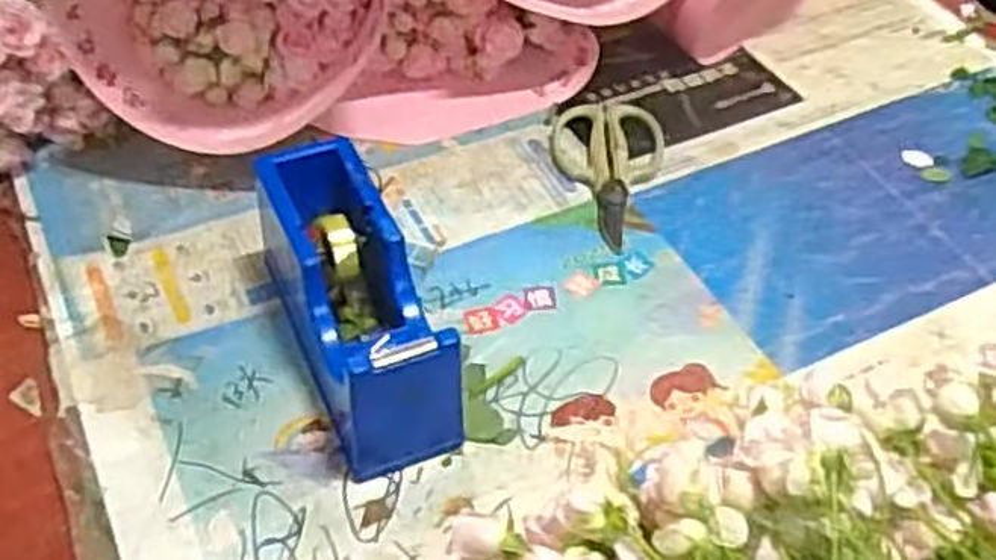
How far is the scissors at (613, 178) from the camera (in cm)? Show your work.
Edge pixels: (615, 102), (616, 254)
Physical size across the view ≈ 12.3 cm
Apparent size = sqrt((616 - 615)^2 + (254 - 102)^2) = 152 px
Focal length ≈ 1020 px
Depth = focal length * physical size / apparent size = 1020 * 12.3 / 152 = 82.5 cm
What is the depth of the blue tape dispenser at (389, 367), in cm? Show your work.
Edge pixels: (300, 148), (426, 460)
Physical size across the view ≈ 21.8 cm
Apparent size = sqrt((426 - 300)^2 + (460 - 148)^2) = 336 px
Depth = focal length * physical size / apparent size = 1020 * 21.8 / 336 = 66.2 cm
